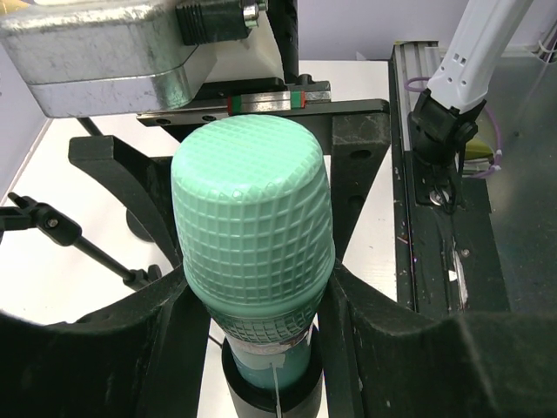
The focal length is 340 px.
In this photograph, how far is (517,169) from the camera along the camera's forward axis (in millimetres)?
568

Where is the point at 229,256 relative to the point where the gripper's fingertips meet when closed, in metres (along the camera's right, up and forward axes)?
(-0.006, 0.008, -0.068)

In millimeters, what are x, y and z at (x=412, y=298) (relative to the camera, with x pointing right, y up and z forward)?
(190, -123, 490)

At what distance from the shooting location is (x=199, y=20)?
0.075 meters

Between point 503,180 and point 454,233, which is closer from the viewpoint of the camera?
point 454,233

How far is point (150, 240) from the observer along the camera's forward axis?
1.844 ft

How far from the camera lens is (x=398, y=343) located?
4.6 cm

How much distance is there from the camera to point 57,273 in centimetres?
55.2

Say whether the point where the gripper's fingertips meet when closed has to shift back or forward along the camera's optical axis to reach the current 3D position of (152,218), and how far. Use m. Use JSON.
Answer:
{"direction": "forward", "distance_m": 0.021}

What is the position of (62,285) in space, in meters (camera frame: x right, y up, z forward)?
(-0.351, -0.116, 0.541)

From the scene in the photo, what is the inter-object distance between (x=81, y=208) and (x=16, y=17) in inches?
24.28

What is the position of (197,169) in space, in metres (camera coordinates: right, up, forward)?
(-0.019, 0.010, 0.077)

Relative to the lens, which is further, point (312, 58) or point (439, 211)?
point (312, 58)

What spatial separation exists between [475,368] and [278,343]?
0.261 feet

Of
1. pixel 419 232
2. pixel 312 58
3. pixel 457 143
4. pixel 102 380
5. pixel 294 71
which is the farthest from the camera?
pixel 312 58

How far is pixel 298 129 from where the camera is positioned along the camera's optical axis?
0.286 feet

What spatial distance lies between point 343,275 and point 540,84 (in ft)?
2.540

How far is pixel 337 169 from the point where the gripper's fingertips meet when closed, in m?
0.048

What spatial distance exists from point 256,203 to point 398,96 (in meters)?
0.688

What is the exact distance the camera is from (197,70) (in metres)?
0.088

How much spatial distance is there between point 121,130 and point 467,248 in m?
0.676

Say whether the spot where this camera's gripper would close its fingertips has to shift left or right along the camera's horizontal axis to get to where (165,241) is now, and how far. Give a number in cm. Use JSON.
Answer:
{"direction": "left", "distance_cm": 5.5}

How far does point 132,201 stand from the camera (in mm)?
161

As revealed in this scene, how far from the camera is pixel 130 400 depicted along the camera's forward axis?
66 mm

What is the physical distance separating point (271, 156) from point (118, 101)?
0.041 metres

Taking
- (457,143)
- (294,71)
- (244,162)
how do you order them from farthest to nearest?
(457,143) > (294,71) > (244,162)

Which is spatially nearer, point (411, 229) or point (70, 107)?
point (70, 107)
